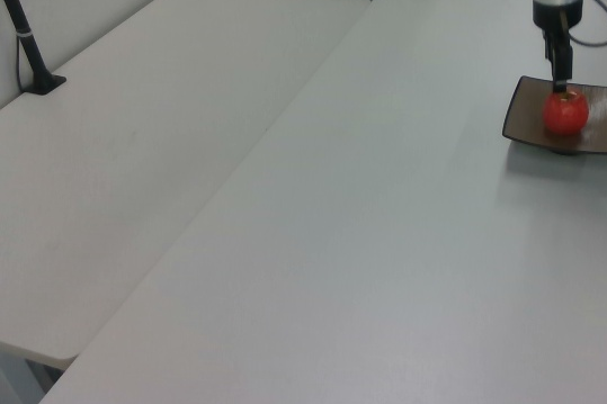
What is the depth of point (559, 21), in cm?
105.7
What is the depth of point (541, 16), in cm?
106.7
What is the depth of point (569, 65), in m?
1.075
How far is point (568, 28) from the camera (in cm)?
106.7
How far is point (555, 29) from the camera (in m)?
1.069
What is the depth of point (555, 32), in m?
1.072
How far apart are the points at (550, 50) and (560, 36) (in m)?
0.034
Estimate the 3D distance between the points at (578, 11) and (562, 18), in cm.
2.9
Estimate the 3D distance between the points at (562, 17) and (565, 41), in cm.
4.5
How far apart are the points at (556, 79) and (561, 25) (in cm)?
8.6
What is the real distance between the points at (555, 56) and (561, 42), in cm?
3.0
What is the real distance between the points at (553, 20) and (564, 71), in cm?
9.0
